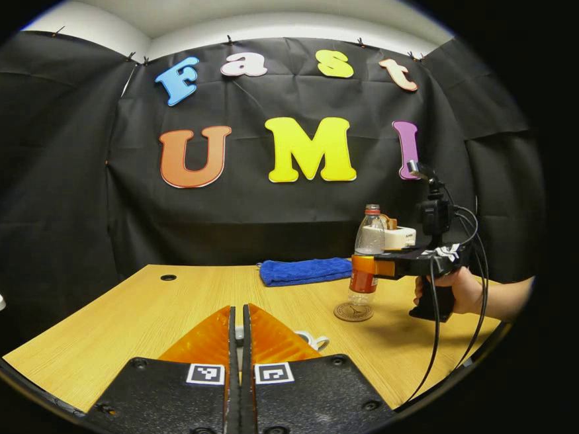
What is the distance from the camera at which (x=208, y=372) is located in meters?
0.056

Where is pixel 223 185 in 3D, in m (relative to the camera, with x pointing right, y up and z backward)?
(-0.248, 0.139, -0.776)

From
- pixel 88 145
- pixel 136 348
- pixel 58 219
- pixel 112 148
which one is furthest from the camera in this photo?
pixel 112 148

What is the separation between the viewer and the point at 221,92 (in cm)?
80.0

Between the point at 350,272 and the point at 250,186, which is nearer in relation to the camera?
the point at 350,272

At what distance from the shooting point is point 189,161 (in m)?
0.766

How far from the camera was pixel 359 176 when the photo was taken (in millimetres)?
842

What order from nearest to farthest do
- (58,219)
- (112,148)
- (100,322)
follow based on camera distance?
(100,322) → (58,219) → (112,148)

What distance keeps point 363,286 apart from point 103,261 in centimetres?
95.5

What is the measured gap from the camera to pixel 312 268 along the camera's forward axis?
0.678 m

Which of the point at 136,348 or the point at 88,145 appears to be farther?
the point at 88,145

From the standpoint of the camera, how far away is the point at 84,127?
0.501 metres

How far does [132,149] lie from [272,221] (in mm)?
728

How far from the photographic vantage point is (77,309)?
430mm

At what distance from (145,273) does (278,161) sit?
0.691m

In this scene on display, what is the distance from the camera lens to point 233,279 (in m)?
0.624

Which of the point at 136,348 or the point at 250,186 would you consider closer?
the point at 136,348

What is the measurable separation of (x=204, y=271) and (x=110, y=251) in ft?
1.541

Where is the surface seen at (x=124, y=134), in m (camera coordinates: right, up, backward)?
(-0.743, 0.462, -0.697)

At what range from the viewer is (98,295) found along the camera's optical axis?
551 millimetres

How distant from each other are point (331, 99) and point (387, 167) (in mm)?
436

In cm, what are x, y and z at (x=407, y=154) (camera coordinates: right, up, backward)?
(58.1, 32.7, -85.3)

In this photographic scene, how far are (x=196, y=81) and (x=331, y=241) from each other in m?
1.064
